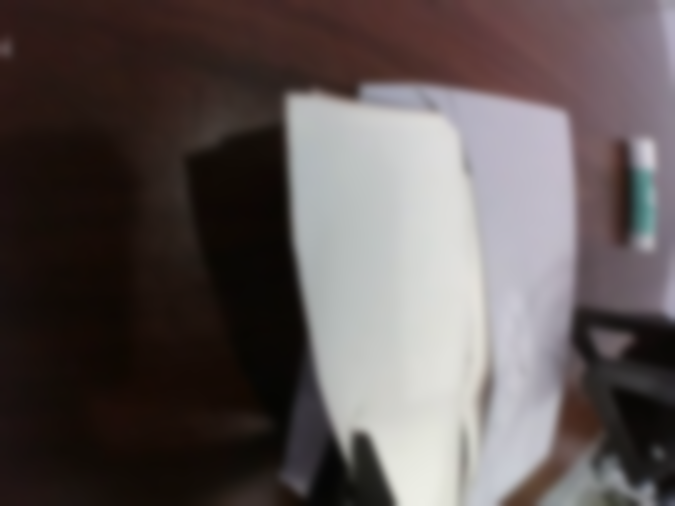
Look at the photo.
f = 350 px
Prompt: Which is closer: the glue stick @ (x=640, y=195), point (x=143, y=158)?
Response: point (x=143, y=158)

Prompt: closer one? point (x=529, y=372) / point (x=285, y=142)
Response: point (x=285, y=142)

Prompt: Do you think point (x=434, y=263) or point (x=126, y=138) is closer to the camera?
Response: point (x=126, y=138)

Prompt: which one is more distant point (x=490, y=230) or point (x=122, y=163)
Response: point (x=490, y=230)

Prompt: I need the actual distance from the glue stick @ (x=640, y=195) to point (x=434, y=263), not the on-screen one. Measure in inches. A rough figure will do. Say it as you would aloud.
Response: nine inches

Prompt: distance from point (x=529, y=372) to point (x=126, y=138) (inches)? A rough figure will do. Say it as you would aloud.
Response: seven inches

